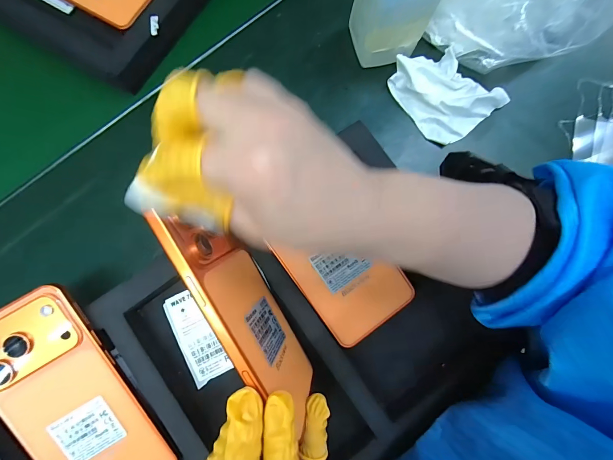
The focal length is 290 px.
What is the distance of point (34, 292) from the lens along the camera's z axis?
201 mm

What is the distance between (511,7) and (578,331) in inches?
10.26

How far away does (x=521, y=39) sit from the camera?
25.2cm

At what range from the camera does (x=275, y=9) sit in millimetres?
288

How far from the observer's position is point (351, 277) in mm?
230

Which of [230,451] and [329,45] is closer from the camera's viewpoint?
[230,451]

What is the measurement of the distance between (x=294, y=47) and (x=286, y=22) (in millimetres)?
27

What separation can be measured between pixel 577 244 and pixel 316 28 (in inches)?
10.83

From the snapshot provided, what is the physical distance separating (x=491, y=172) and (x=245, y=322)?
20.0 cm

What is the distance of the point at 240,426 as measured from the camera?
144 mm

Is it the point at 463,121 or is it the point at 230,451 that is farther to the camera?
the point at 463,121

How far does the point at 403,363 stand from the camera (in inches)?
9.55

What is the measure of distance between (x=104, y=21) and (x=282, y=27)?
167 millimetres

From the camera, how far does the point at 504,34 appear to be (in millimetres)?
260

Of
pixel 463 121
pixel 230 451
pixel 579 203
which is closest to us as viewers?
pixel 230 451

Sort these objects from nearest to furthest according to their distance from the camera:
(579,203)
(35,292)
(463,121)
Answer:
(579,203)
(35,292)
(463,121)

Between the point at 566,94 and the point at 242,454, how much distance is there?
400mm

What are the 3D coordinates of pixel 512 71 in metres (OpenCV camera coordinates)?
(0.207, -0.159, 0.295)

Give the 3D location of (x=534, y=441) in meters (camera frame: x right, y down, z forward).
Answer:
(0.110, 0.102, 0.141)

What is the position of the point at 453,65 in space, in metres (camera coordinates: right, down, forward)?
(0.135, -0.152, 0.271)

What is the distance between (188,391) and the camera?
228mm

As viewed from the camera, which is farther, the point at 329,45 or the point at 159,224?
the point at 329,45

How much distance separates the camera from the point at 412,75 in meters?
0.26
